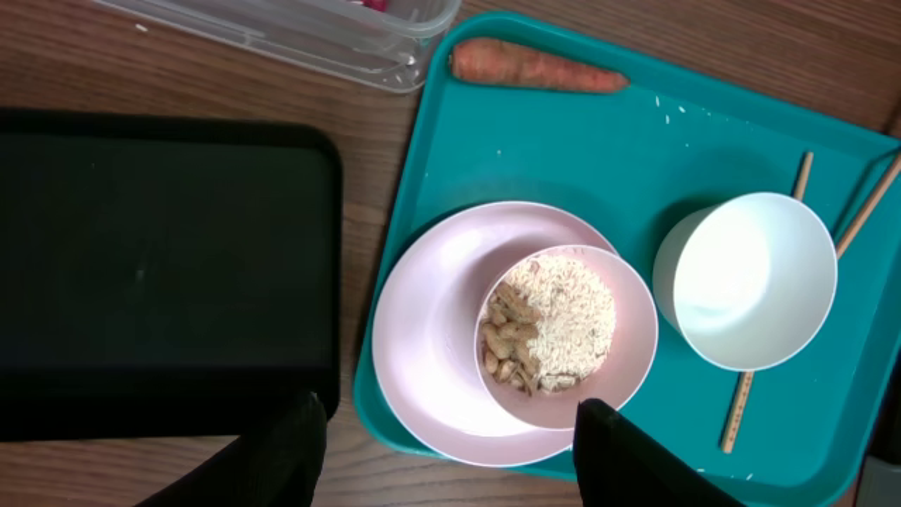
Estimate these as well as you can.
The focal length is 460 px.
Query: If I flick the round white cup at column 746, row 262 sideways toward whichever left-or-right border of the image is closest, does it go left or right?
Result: right
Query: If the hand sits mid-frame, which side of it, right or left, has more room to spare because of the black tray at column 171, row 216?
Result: right
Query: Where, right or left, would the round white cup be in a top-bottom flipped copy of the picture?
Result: right
